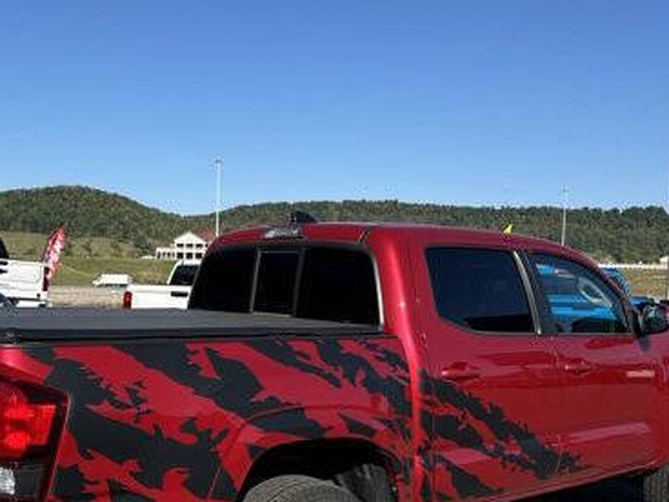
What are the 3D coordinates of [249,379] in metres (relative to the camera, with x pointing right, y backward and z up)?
(-0.31, -3.37, -0.48)

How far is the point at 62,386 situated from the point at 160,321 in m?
1.34

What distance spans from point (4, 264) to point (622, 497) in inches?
484

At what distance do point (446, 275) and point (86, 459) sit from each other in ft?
6.89

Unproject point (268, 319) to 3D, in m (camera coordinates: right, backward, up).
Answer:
(-0.33, -4.51, -0.34)

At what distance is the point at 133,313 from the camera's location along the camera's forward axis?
15.1 feet

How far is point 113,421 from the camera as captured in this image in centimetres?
295

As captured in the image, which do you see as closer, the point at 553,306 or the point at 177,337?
the point at 177,337

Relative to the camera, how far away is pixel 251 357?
3.44 m

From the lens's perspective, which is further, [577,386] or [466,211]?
[466,211]

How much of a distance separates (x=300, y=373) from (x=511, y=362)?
4.45ft

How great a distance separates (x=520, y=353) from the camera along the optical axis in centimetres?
456

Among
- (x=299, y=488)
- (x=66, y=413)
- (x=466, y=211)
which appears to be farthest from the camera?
(x=466, y=211)

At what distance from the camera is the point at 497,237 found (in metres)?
4.86

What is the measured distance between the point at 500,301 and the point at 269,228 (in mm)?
1243

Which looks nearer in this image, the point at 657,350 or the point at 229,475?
the point at 229,475

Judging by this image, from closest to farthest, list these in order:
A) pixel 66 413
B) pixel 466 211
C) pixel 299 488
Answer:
1. pixel 66 413
2. pixel 299 488
3. pixel 466 211

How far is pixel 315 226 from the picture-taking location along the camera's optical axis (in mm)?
4627

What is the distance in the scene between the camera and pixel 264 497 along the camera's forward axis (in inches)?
135

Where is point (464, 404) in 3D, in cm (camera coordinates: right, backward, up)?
(58, -421, -70)

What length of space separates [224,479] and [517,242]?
2315mm

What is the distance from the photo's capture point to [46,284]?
52.9 ft

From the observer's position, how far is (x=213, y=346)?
11.0 ft
